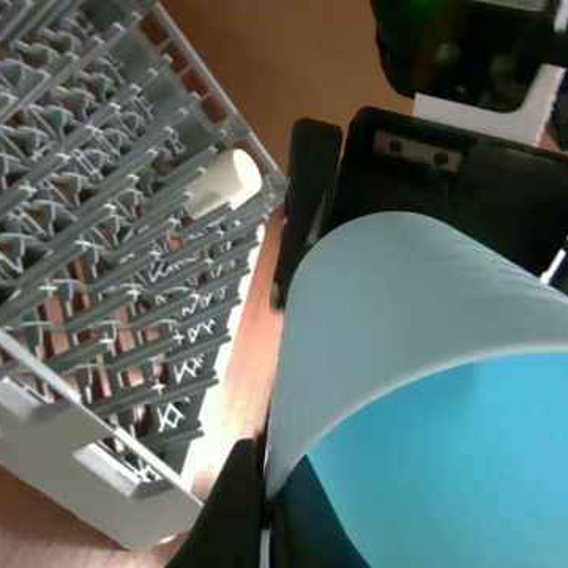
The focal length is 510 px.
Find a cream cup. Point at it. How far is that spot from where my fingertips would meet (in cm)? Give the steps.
Where the fingertips would meet: at (267, 465), depth ≈ 9.5 cm
Cream cup: at (226, 175), depth ≈ 60.0 cm
Ahead = object depth − fingertip depth = 60.0 − 9.5 = 50.5 cm
Right of the fingertips ≈ -5.3 cm
Down from the fingertips ≈ -16.1 cm
Distance = √(ahead² + right² + down²) = √(50.5² + (-5.3)² + (-16.1)²) = 53.3 cm
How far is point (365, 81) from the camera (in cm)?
81.1
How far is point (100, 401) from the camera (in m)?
0.40
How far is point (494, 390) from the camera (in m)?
0.13
